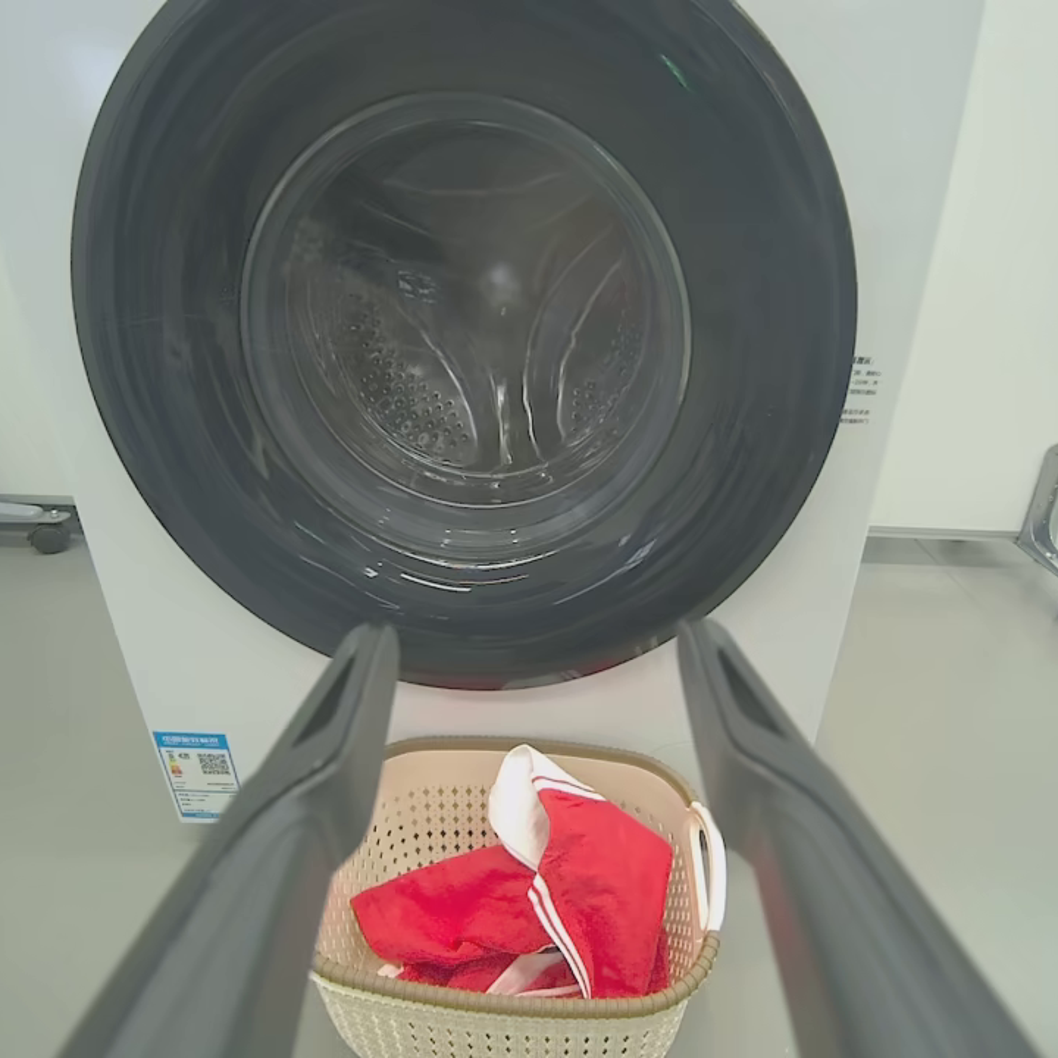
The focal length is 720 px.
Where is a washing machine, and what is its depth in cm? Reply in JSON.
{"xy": [541, 284], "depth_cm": 45.0}
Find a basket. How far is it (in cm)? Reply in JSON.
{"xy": [429, 828], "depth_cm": 53.1}
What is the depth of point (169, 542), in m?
0.482
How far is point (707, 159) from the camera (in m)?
0.368
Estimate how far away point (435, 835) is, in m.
0.529
